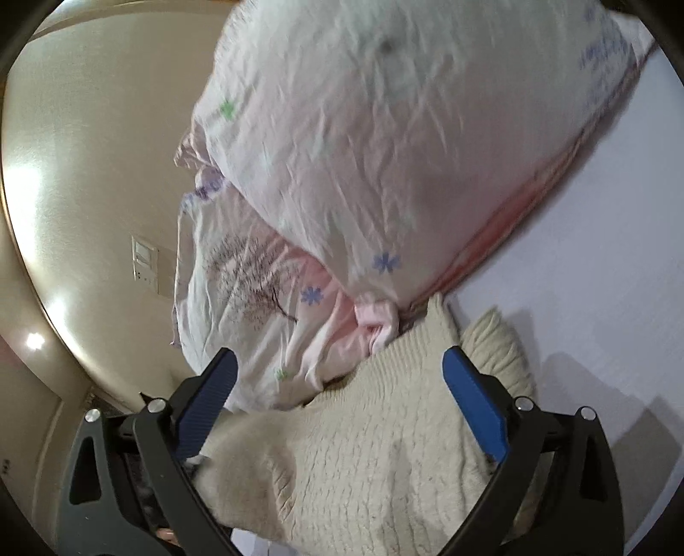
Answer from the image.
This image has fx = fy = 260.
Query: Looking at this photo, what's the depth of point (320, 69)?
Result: About 4.9 inches
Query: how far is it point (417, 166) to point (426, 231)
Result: About 2.0 inches
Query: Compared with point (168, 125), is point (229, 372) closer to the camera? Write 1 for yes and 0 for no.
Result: 1
